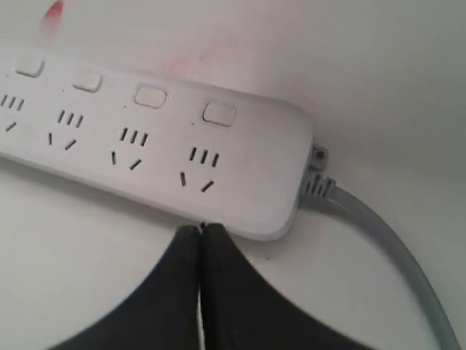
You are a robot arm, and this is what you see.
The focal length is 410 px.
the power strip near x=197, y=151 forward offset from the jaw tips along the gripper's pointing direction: 95 millimeters.
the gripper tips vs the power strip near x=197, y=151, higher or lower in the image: Lower.
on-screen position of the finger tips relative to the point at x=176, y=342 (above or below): Above.
